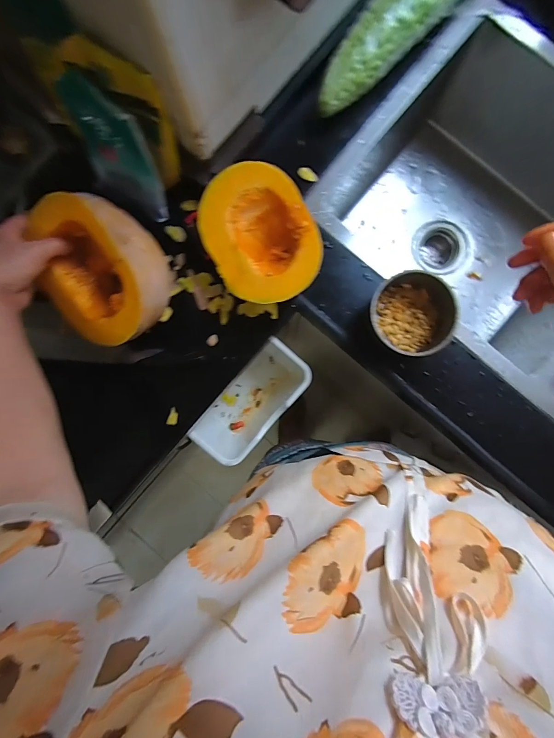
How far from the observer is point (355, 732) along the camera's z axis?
0.153m

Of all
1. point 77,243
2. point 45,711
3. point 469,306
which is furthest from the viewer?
point 469,306

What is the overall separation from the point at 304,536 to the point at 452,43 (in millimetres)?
689

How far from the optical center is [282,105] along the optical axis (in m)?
0.462

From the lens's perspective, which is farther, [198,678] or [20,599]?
[20,599]

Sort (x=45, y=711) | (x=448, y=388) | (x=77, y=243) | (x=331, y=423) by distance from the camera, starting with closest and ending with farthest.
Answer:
1. (x=45, y=711)
2. (x=77, y=243)
3. (x=448, y=388)
4. (x=331, y=423)

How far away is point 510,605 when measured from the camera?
20.9cm

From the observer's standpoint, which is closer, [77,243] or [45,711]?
[45,711]

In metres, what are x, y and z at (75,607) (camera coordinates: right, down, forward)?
(-0.121, 0.144, 0.202)

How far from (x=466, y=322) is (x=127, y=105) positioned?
2.166ft

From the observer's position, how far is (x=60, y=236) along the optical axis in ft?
1.279

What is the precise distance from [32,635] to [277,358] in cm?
51.4

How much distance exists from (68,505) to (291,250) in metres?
0.363

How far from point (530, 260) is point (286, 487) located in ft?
0.984

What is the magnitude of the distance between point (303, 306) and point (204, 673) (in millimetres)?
407

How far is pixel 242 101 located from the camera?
41.6 cm

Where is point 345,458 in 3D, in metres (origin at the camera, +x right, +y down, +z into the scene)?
(0.064, 0.084, 0.314)

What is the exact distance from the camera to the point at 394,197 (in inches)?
27.41

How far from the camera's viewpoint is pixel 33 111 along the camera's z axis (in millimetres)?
458

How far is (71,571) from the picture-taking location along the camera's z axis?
0.223 m

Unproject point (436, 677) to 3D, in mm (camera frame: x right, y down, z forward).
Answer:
(81, 155, 169)

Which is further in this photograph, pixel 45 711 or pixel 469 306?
pixel 469 306

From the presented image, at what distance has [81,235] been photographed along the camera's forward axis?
400 mm
